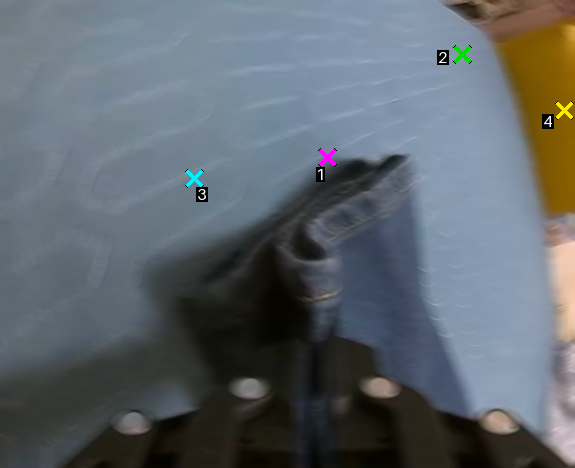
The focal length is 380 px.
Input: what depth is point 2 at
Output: approx. 63.4 centimeters
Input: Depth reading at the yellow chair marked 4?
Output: approx. 119.6 centimeters
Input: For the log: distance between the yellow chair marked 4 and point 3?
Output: approx. 164.7 centimeters
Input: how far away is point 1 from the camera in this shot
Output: approx. 23.0 centimeters
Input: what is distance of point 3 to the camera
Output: approx. 15.6 centimeters
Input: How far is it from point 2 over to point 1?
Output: approx. 60.3 centimeters
